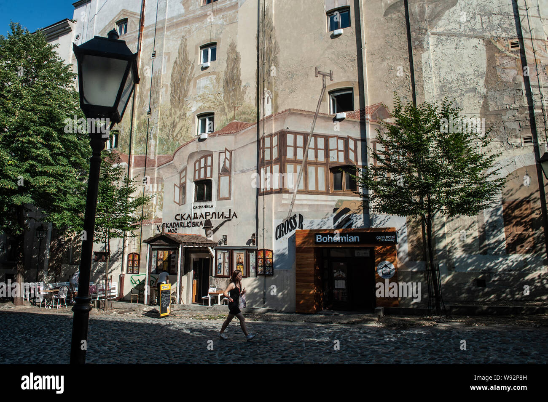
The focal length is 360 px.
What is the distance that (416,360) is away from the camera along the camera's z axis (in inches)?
300

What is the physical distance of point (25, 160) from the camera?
56.6ft

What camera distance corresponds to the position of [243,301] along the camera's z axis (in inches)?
455

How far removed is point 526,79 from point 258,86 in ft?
40.3

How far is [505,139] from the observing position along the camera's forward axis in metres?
15.7

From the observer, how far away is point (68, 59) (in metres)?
26.5

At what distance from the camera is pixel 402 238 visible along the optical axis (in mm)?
15227

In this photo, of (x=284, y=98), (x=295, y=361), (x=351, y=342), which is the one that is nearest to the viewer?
(x=295, y=361)

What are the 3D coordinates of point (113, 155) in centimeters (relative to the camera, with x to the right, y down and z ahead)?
(-969, -272, 2169)

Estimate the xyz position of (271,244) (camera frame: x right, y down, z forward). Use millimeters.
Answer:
(-126, 2002, 16594)

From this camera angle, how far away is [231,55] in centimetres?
2002

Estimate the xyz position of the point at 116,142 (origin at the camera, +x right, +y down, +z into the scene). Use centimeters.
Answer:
(-1008, -375, 2303)

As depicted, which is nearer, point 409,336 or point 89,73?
point 89,73

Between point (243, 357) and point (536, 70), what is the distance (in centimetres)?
1717

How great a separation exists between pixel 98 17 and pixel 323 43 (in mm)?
17923

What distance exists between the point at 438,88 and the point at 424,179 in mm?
6434

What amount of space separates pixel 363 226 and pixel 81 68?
13.6 metres

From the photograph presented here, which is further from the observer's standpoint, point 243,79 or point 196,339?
point 243,79

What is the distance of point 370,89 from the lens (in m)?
17.0

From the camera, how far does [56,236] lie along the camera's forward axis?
2334 centimetres

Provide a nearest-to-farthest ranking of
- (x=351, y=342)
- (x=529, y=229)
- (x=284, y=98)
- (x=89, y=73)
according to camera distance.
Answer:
1. (x=89, y=73)
2. (x=351, y=342)
3. (x=529, y=229)
4. (x=284, y=98)

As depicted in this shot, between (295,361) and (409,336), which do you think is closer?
(295,361)

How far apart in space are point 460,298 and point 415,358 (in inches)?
322
